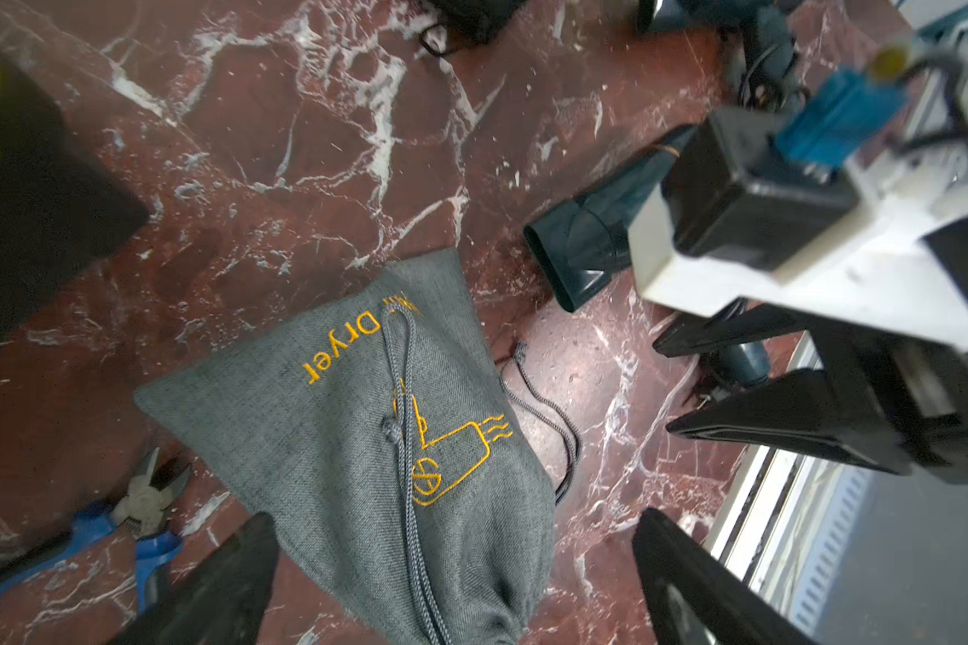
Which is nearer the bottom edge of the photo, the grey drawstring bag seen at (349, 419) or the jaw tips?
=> the jaw tips
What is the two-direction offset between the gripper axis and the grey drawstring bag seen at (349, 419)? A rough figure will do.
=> left 55 millimetres, down 42 millimetres
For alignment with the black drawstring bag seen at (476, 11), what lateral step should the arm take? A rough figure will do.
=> right 16 millimetres
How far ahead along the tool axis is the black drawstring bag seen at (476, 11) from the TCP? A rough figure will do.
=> 286 millimetres
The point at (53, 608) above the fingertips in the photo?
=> no
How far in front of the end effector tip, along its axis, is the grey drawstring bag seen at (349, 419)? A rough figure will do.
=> 84 millimetres
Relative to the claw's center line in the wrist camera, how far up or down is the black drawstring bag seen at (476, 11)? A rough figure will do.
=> up 156 millimetres
